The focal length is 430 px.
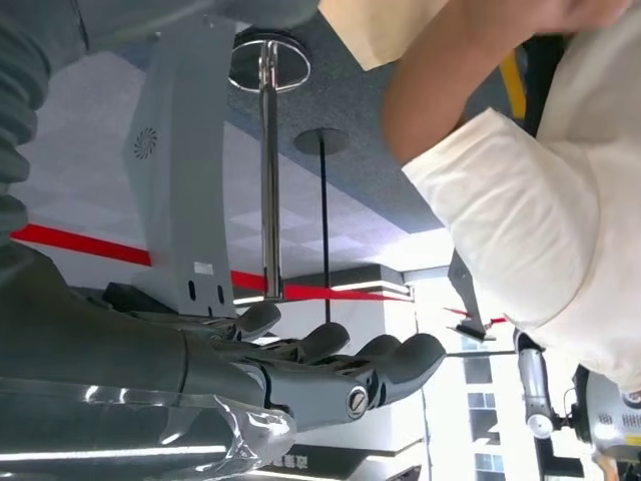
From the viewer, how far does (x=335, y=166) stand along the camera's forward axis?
103.90 inches

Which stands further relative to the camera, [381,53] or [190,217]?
[190,217]

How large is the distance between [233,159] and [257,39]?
38.62 inches

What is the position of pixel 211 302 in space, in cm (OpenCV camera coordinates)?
(-27.6, 15.7, 108.8)

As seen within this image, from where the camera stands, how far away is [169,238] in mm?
1039

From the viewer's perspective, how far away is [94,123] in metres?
1.975

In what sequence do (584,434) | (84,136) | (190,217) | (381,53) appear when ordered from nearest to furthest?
1. (381,53)
2. (190,217)
3. (584,434)
4. (84,136)

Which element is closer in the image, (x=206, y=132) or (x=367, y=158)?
(x=206, y=132)

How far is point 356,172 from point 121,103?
4.658 feet

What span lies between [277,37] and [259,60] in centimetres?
13.6

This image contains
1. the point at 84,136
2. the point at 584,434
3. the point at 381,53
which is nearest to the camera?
the point at 381,53

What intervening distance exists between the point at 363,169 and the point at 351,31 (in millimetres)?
2262

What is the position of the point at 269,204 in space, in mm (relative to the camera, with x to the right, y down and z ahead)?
(-176, -123, 1495)

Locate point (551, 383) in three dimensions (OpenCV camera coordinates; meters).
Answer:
(0.868, 0.538, 1.621)

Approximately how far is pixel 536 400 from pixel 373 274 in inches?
146.00

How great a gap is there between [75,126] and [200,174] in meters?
1.201

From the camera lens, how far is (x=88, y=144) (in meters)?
2.142

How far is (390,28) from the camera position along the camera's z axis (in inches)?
18.55

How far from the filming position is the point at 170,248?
1034mm

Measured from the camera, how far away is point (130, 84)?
1.746 metres

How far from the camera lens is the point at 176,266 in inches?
40.38

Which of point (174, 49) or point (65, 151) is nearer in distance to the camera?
point (174, 49)

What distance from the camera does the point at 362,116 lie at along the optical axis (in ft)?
6.884
